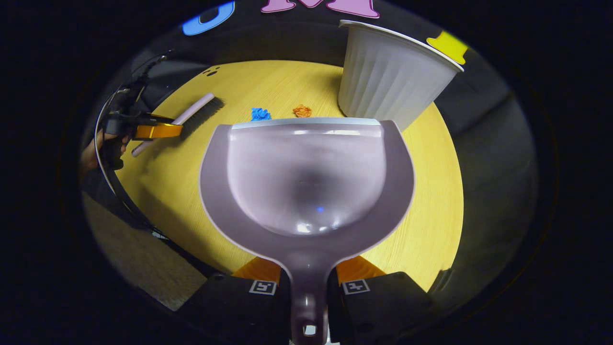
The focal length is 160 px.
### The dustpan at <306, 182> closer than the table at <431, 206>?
yes

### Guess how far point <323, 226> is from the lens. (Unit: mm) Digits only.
144

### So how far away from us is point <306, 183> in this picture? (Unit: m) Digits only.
0.158

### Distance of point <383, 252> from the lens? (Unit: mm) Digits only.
204

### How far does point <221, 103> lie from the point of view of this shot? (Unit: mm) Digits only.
324

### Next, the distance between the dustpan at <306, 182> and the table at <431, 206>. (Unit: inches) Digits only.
11.1

